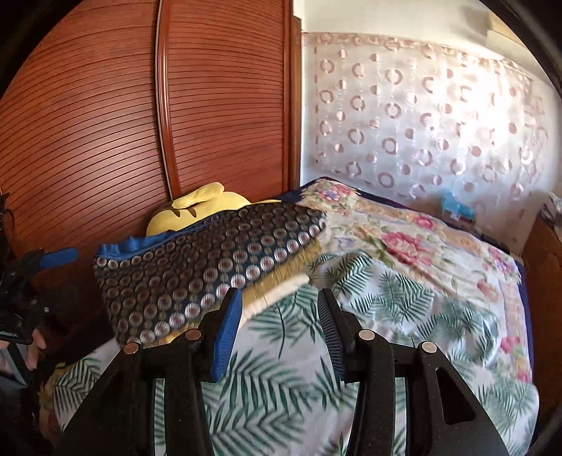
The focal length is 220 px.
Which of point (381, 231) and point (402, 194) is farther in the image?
point (402, 194)

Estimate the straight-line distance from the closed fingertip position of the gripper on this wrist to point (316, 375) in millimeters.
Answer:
149

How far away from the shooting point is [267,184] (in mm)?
1198

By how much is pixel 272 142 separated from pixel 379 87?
115.2 centimetres

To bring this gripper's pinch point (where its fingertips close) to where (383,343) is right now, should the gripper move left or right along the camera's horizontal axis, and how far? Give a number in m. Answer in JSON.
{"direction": "right", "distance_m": 0.036}

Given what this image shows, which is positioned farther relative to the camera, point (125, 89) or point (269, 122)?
point (269, 122)

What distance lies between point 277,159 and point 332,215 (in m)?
0.455

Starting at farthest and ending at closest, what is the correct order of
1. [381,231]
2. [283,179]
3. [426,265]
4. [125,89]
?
[283,179]
[381,231]
[426,265]
[125,89]

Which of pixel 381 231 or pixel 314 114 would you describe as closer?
pixel 381 231

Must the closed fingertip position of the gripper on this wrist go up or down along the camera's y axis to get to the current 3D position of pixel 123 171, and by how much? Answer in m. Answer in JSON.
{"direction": "up", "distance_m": 0.280}

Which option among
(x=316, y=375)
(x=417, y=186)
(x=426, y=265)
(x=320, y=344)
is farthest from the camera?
(x=417, y=186)

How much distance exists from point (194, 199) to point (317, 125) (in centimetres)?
164.7

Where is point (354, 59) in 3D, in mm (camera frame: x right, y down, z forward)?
(642, -1553, 1307)

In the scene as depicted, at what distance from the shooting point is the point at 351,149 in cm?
178.4

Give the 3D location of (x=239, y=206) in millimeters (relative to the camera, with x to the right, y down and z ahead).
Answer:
(-143, -119, 759)

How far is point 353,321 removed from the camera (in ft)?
0.279

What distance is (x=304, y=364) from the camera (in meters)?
0.224

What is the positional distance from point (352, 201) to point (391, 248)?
1.420ft

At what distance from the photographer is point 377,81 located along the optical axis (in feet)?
4.298

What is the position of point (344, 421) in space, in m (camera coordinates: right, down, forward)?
(0.068, 0.190, 0.160)

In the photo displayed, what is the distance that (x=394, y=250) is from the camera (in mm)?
803

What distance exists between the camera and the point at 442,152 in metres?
1.261

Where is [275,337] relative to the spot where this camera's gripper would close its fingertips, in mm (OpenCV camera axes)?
(-7, 88, 128)

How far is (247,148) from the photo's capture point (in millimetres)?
981

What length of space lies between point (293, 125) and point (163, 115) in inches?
31.17

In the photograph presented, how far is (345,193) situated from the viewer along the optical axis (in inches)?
48.04

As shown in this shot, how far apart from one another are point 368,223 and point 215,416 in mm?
995
